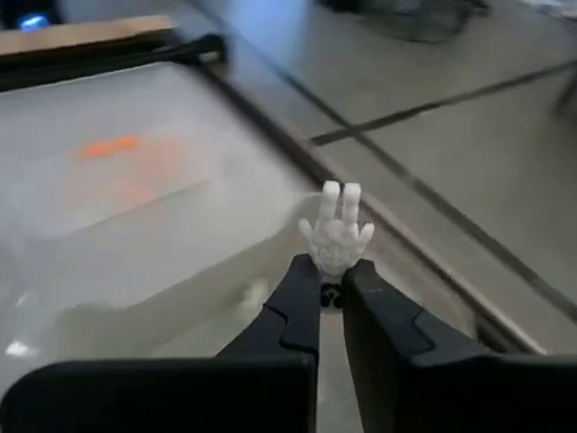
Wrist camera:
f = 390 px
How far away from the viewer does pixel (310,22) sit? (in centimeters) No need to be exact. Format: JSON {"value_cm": 298}
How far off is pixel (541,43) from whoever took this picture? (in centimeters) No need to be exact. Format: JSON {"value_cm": 323}
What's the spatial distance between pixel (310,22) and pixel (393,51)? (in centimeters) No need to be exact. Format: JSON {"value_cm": 69}
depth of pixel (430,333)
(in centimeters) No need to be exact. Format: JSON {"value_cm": 7}
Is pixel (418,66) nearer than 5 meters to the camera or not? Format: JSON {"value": true}
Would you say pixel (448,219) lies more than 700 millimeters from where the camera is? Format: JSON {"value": true}
